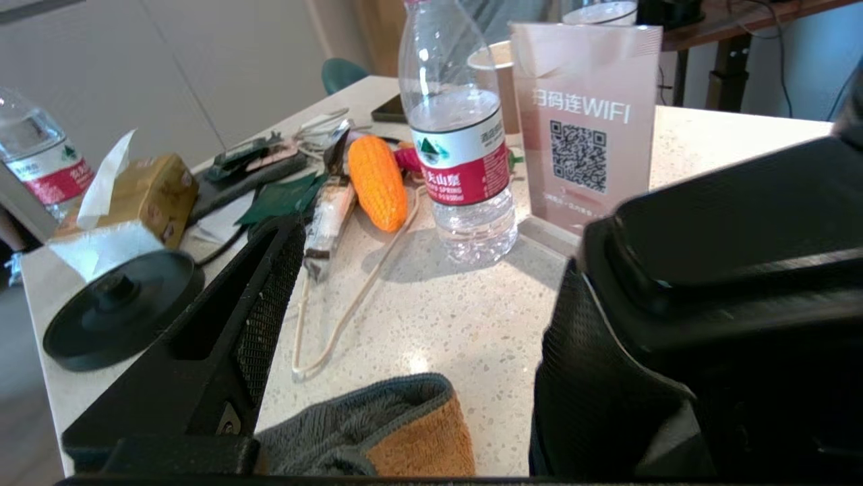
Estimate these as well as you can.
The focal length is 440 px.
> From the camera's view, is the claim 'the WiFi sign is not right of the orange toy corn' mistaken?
yes
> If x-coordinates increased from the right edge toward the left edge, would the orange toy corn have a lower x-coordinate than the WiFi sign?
no
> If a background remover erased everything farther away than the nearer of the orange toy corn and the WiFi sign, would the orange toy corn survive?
no
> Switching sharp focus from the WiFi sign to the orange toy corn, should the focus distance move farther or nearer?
farther
